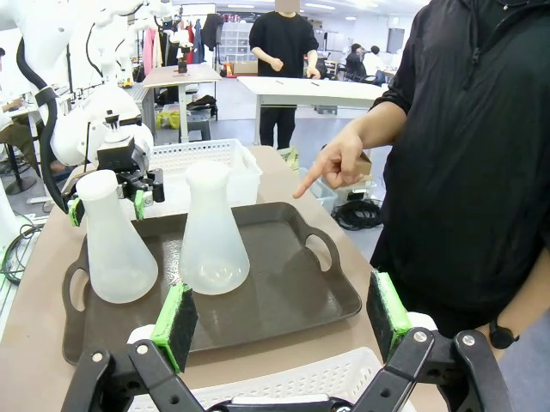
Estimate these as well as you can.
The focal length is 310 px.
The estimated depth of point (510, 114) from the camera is 0.298 m.
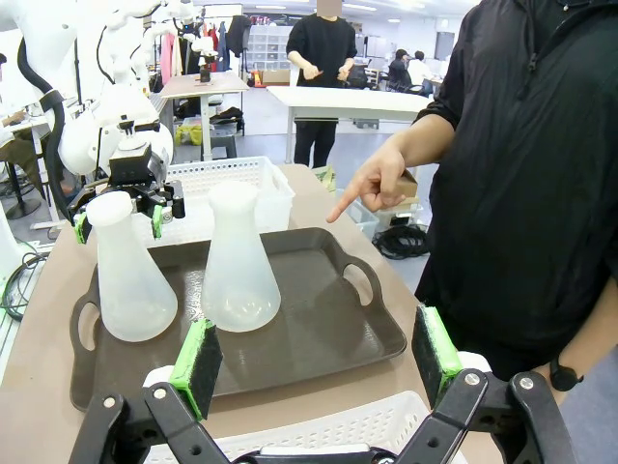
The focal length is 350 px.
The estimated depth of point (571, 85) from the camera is 0.289 m.
